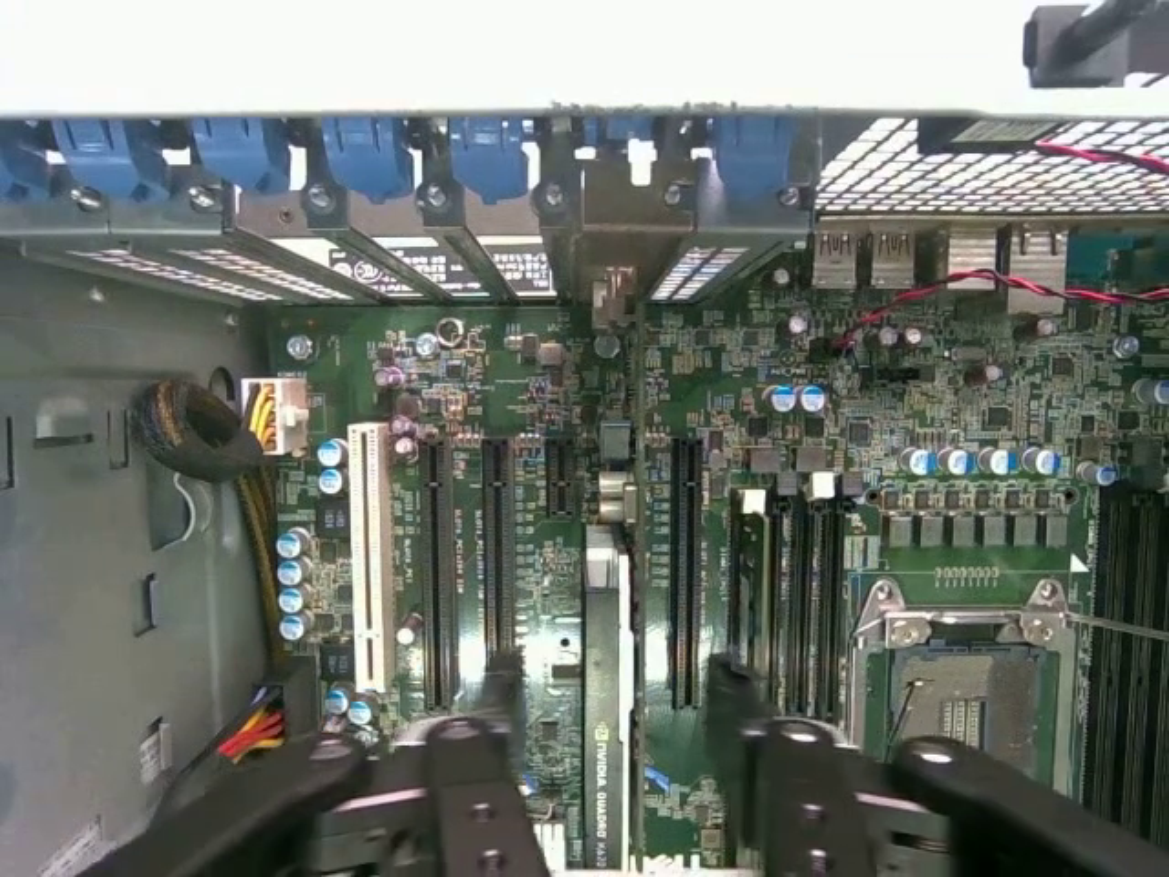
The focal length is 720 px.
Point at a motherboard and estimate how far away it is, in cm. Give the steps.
Position in the image: (846, 501)
Edge pixels: (282, 583), (1098, 555)
Size in the image = √((1098 − 282)² + (583 − 555)²) = 816 px
Real size ≈ 27.2 cm
Distance from the camera = focal length × real size ÷ size in the image = 720 × 27.2 ÷ 816 = 24.0 cm
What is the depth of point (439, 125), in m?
0.12
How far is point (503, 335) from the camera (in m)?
0.23
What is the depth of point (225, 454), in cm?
18.5
